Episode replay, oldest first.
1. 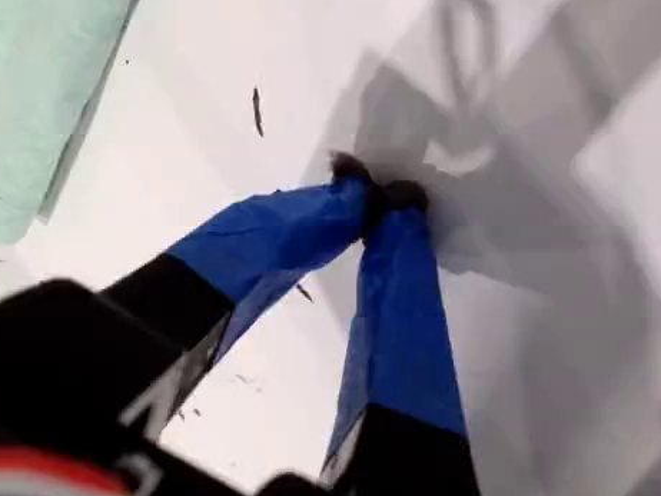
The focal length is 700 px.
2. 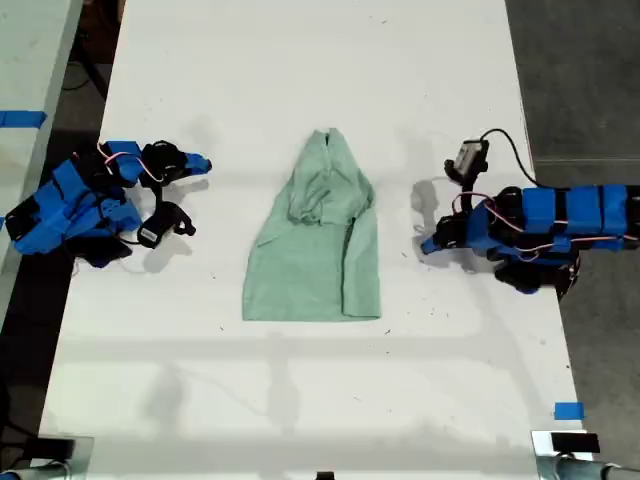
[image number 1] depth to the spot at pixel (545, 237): 12 centimeters
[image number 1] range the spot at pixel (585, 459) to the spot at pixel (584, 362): 2 centimeters
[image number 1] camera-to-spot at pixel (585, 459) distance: 13 centimeters
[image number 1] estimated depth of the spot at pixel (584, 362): 13 centimeters
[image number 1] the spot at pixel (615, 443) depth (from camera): 13 centimeters
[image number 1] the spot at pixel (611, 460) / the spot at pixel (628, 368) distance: 2 centimeters
